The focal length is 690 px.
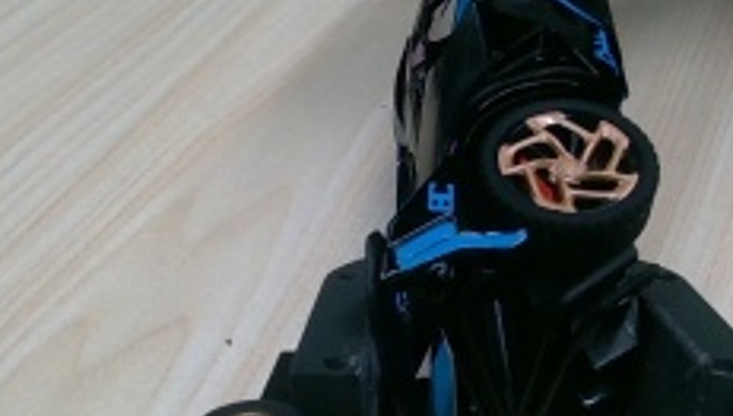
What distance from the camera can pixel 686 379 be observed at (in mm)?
68

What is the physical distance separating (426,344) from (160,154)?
127 millimetres

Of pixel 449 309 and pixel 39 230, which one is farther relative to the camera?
pixel 39 230

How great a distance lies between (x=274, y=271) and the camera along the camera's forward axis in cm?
15.8

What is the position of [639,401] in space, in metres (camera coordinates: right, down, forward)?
(0.033, 0.023, 0.077)

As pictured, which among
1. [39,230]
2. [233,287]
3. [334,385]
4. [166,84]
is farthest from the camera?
[166,84]

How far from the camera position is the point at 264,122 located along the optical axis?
0.19m

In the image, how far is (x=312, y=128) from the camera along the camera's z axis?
0.19 m

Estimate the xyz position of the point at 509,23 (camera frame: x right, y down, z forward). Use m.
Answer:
(0.018, -0.022, 0.085)

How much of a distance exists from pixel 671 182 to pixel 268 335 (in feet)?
0.33

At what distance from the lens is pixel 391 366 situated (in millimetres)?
84

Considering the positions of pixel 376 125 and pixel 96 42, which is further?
pixel 96 42

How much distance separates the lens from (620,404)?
8.0 centimetres

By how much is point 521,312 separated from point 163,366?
0.310ft

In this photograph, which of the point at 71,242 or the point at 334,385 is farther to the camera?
the point at 71,242

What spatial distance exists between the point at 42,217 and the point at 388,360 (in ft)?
0.42

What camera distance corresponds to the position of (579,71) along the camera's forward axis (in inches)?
3.10

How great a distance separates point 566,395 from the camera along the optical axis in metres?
0.08

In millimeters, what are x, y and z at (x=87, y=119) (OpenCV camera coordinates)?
(-77, -24, 203)

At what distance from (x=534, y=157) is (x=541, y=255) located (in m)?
0.01

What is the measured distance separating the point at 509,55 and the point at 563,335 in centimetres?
3.3

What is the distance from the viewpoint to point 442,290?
0.08 meters

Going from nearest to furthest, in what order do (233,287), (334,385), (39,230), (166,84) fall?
1. (334,385)
2. (233,287)
3. (39,230)
4. (166,84)
